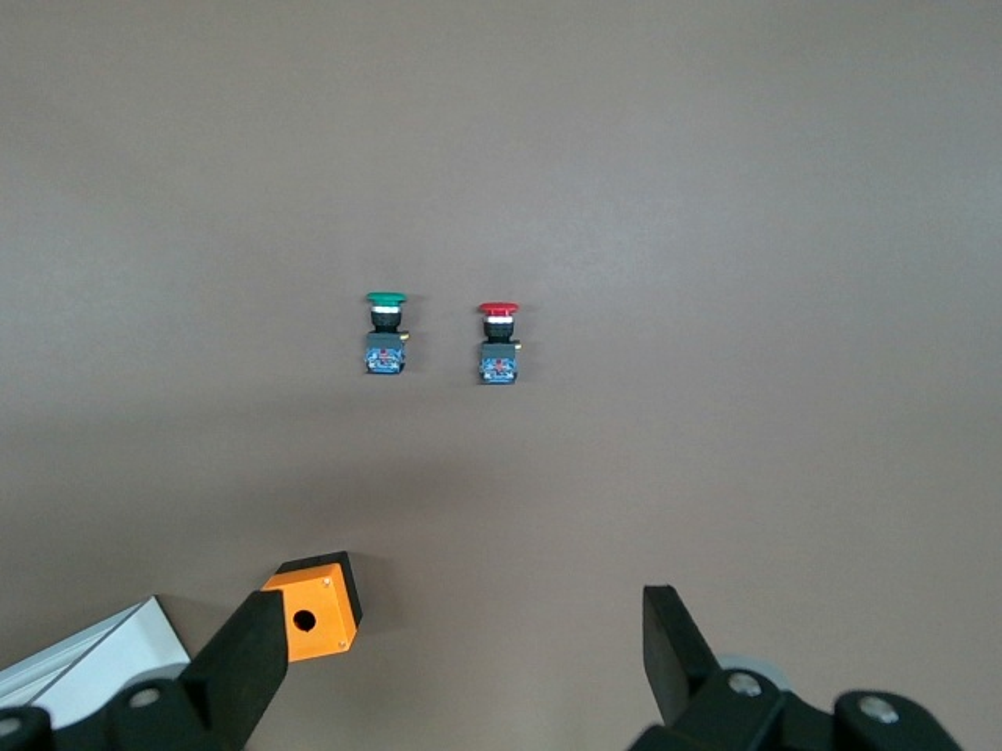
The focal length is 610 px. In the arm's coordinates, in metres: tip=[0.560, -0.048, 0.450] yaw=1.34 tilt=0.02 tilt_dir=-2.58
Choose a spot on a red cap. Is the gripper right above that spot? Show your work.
Red cap: at (492, 309)
Going straight down, the gripper lands at: (496, 391)
Offset right in the image ~ -0.003 m
Offset up in the image ~ 0.083 m
Image right, in the arm's axes = (cos(yaw), sin(yaw)) = (cos(1.34), sin(1.34)) = (0.229, 0.973)
Image up, in the arm's axes = (-sin(yaw), cos(yaw)) = (-0.973, 0.229)
Move = offset right * image right + offset up * image up = -0.003 * (0.229, 0.973) + 0.083 * (-0.973, 0.229) = (-0.081, 0.016) m
Goal = tip + move = (0.560, -0.048) + (-0.081, 0.016) = (0.479, -0.032) m
Length of the move = sqrt((-0.081)**2 + 0.016**2) = 0.083 m
Lined up (within 0.02 m)? 0.083 >= 0.02, so no
